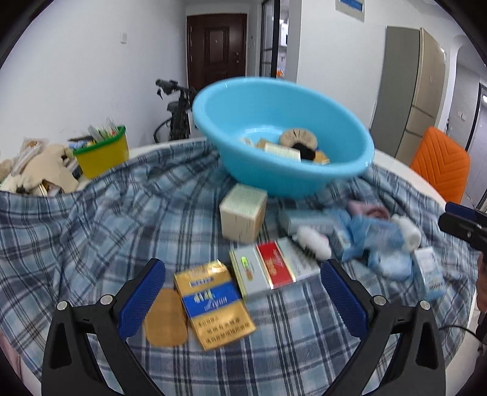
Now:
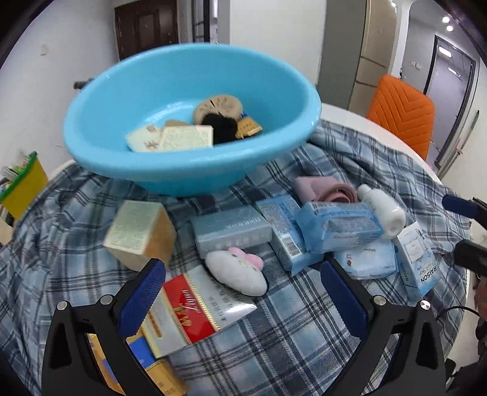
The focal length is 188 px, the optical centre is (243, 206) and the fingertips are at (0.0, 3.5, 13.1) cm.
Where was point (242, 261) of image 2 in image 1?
[319, 236]
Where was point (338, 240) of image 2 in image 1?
[374, 241]
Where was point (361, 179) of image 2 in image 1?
[394, 210]
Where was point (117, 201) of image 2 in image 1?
[213, 186]
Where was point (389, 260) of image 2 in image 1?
[406, 267]
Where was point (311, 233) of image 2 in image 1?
[358, 232]
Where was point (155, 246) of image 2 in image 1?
[259, 219]
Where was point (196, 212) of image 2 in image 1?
[280, 208]
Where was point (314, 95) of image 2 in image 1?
[371, 143]
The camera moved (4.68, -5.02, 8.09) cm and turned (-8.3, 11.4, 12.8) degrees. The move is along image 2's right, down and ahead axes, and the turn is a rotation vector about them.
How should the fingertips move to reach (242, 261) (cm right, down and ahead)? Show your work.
Match in image 1: (319, 236)
Lens distortion: small
Without the rotation = (319, 236) rotated by (8.3, -11.4, -12.8) degrees = (280, 195)
Disparity in y = 195 - 261 = -66 px
Pixels from centre = 195 - 206 = -11 px
Depth = (focal length * move down - pixels from centre * move ahead) / disparity = (188 * (-5.02) - (-11) * 8.09) / (-66) = (-943.76 - (-88.99)) / (-66) = -854.77 / (-66) = 13.0 cm
Right of the camera: about 0.0 cm
Down from the camera: about 4.0 cm
From the fingertips = (right, down, depth) - fingertips = (0.0, 4.0, 13.0) - (0.0, 3.5, 13.1) = (0.0, 0.5, -0.1) cm
If I closed now, would that point be between the fingertips? yes
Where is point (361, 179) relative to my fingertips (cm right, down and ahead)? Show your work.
Match in image 1: (394, 210)
Lens distortion: too large to triangulate
Depth by eye: about 22.8 cm
Right of the camera: about 16.9 cm
Down from the camera: about -3.8 cm
From the fingertips = (right, down, depth) - fingertips = (16.9, -3.8, 22.8) - (0.0, 3.5, 13.1) = (16.9, -7.3, 9.7) cm
If I closed now, would that point be between the fingertips? no
